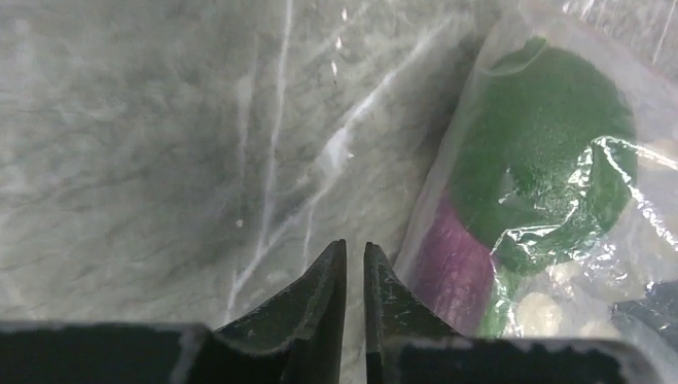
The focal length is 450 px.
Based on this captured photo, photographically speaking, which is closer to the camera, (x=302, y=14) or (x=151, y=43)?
(x=151, y=43)

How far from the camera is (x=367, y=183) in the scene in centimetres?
19.3

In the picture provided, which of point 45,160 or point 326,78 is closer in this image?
point 45,160

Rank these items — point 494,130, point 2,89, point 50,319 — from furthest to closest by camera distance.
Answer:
1. point 494,130
2. point 50,319
3. point 2,89

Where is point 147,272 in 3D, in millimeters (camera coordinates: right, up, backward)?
(-63, -27, -151)

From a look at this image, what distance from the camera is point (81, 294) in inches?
5.59

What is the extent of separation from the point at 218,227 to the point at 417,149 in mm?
95

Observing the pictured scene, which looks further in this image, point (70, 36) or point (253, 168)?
point (253, 168)

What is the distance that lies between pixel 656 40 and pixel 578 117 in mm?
220

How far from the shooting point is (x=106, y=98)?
132 mm

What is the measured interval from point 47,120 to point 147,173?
29 mm

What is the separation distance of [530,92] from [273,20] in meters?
0.096

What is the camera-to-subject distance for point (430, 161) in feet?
0.691

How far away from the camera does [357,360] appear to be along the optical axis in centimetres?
22.0

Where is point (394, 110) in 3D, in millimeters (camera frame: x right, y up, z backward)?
(24, 35, -190)

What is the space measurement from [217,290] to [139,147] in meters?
0.059

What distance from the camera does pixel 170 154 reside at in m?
0.145

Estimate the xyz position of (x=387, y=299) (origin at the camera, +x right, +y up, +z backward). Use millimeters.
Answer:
(10, -23, -93)

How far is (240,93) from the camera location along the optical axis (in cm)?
15.2

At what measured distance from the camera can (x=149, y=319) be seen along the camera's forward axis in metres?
0.156

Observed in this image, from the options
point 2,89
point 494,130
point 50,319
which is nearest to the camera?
point 2,89

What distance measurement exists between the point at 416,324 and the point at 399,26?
0.446 ft

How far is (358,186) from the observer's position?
191 mm
